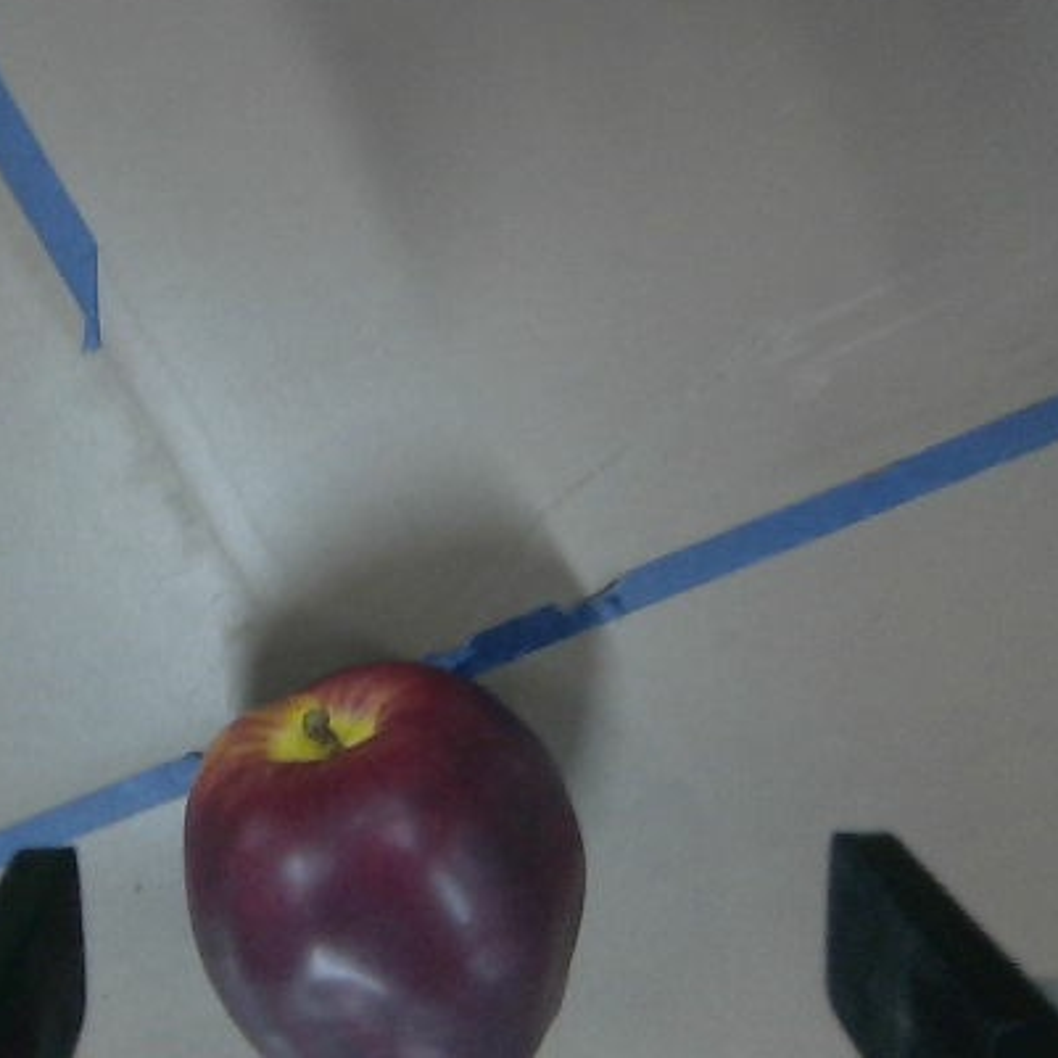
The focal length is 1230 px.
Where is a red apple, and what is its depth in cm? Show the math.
Pixel: (383, 832)
Opposite edges: (186, 860), (581, 860)
Apparent size = 581 - 186 = 395 px
Real size ~ 7.2 cm
Depth = focal length * real size / apparent size = 1230 * 7.2 / 395 = 22.4 cm
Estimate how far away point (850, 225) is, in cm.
21.8
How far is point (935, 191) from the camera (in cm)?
21.5
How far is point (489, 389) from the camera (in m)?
0.23
